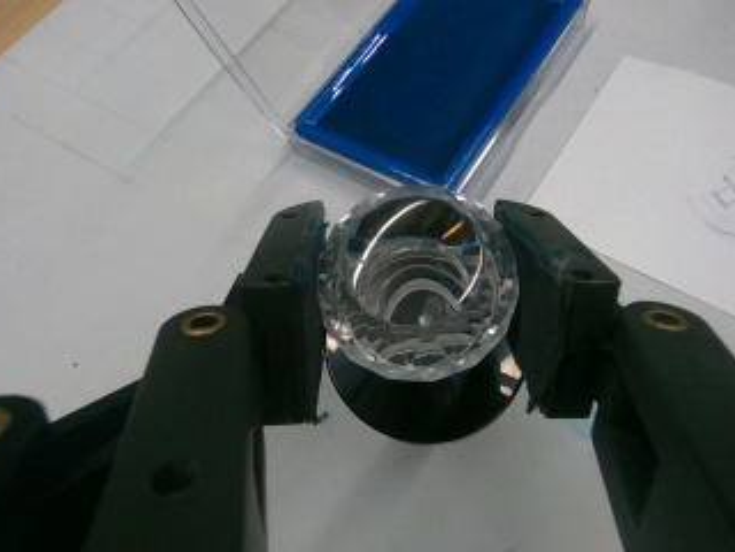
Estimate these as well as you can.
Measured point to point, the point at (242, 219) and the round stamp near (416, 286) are 15.6 centimeters apart.
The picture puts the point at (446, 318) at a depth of 9.0 centimeters.
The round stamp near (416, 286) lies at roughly 9.4 centimeters from the camera.
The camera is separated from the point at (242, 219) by 23.2 centimeters.
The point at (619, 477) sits 7.4 centimeters from the camera.
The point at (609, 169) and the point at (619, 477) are 17.0 centimeters apart.
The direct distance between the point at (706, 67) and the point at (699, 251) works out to 9.9 centimeters.
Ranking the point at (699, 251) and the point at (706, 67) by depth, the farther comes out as the point at (706, 67).
